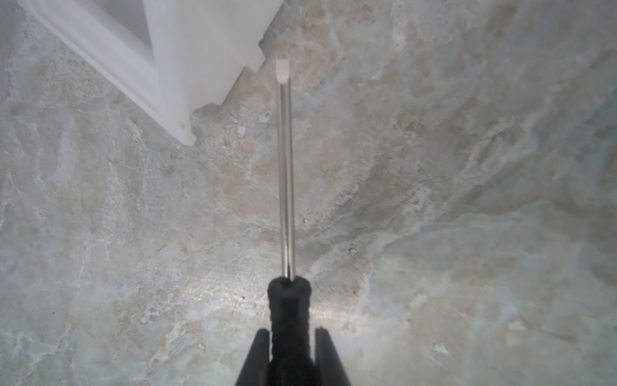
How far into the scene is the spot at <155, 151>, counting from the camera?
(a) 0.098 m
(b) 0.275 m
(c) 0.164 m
(c)
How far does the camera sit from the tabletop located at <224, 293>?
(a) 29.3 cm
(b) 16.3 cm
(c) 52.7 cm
(b)
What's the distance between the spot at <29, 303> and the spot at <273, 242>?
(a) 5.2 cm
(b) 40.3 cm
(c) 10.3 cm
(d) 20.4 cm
(d)
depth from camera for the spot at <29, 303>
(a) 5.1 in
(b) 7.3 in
(b)
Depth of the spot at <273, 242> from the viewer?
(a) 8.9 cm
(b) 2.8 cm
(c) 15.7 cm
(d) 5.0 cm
(c)
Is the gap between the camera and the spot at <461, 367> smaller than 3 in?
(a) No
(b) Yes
(a)
